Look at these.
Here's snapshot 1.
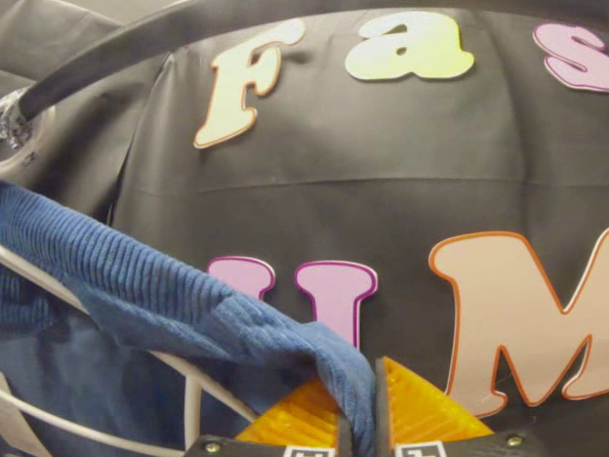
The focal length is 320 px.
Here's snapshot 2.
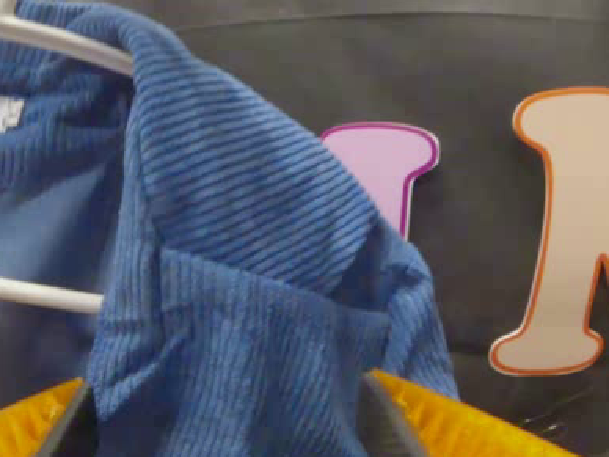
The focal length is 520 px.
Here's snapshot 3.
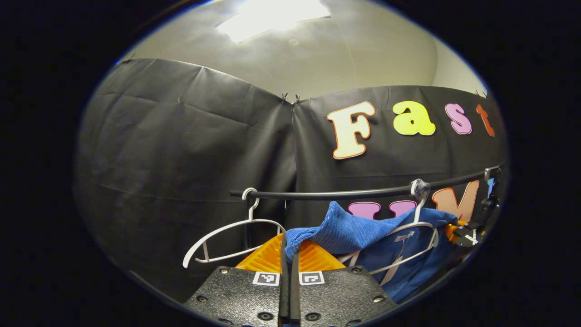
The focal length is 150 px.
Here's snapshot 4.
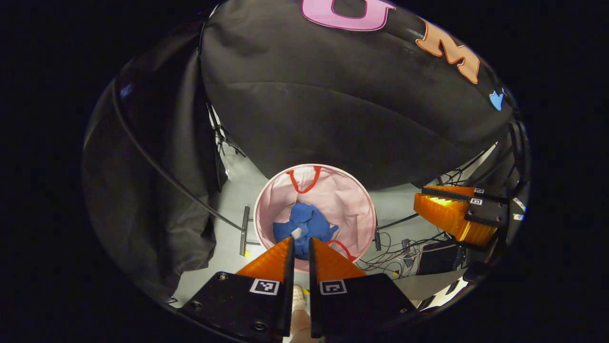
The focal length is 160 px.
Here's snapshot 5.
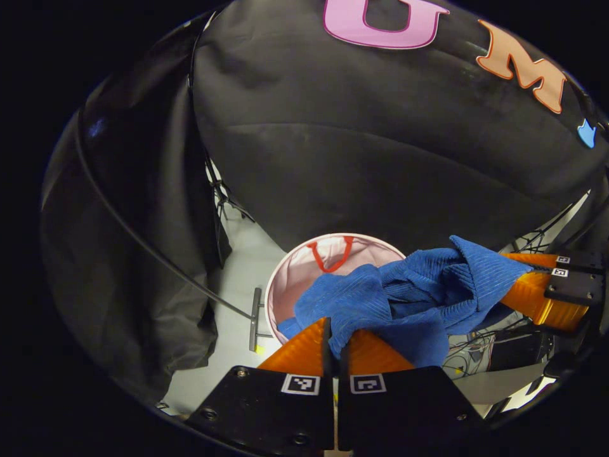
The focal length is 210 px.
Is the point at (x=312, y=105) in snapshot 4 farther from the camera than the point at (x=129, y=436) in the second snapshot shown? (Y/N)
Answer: Y
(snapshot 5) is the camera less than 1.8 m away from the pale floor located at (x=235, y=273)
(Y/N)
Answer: Y
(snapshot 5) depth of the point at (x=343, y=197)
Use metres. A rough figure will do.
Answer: 0.53 m
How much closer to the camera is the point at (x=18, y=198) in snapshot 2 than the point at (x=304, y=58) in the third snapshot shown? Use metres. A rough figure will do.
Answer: 1.17 m
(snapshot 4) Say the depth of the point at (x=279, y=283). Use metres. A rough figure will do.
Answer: 0.07 m
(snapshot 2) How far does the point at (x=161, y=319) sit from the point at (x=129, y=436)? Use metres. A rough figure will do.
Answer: 0.05 m
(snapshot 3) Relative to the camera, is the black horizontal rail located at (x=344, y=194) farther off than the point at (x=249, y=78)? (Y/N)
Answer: N
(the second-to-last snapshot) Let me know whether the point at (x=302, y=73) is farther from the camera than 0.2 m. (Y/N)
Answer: Y
